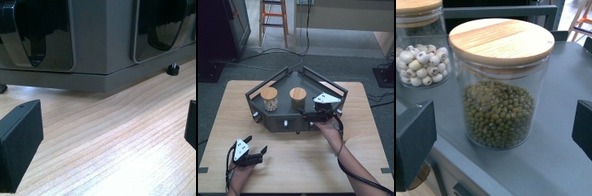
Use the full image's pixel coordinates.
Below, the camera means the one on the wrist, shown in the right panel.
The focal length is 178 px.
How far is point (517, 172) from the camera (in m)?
0.150
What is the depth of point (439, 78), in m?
0.235
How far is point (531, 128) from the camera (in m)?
0.173
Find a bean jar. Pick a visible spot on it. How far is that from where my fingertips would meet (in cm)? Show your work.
Where the fingertips would meet: pixel (503, 108), depth: about 11.2 cm
Bean jar: pixel (500, 86), depth: about 12.4 cm
Ahead = object depth - fingertip depth = 12.4 - 11.2 = 1.2 cm
Right of the fingertips: about -0.1 cm
Down from the fingertips: about -1.5 cm
Straight-line distance = sqrt(ahead^2 + right^2 + down^2) = sqrt(1.2^2 + (-0.1)^2 + (-1.5)^2) = 1.9 cm
